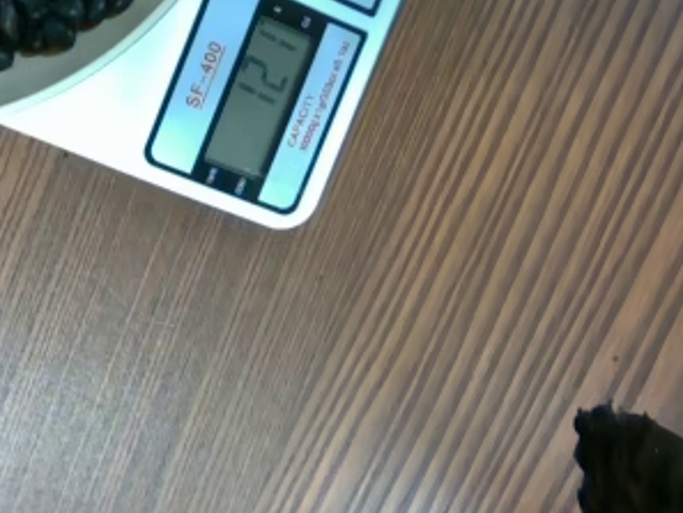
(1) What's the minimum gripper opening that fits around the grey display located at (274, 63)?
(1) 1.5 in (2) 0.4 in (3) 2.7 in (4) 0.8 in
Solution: 4
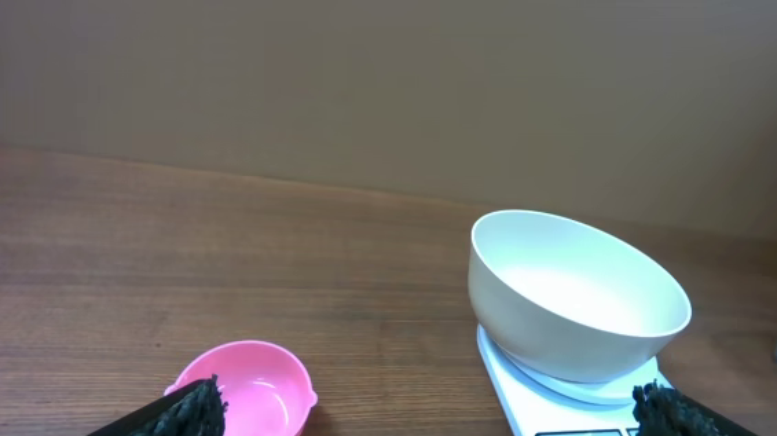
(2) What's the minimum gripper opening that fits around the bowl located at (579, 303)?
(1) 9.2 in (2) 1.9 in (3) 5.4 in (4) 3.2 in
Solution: 3
